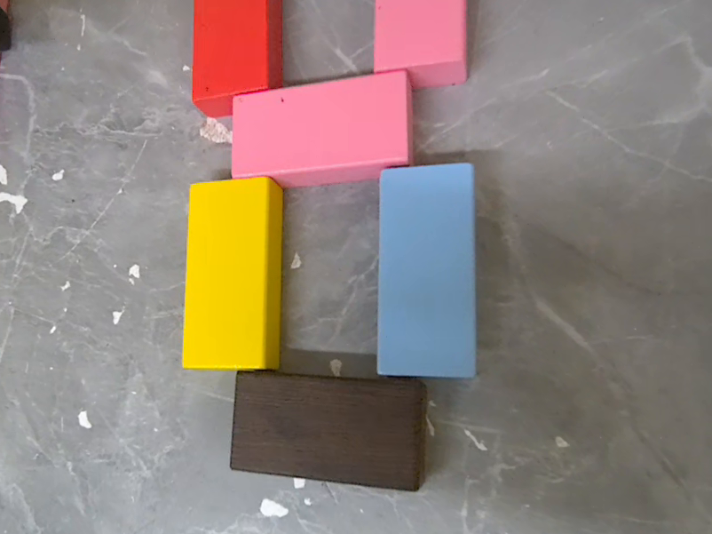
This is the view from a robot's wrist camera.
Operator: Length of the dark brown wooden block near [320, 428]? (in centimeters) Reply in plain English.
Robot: close to 5.9 centimetres
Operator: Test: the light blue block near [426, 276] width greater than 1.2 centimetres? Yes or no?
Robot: Yes.
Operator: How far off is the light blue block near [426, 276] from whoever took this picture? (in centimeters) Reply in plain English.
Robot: The light blue block near [426, 276] sits about 17.9 centimetres away.
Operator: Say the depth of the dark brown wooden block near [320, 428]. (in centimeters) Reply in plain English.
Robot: I'd say 18.3 centimetres.
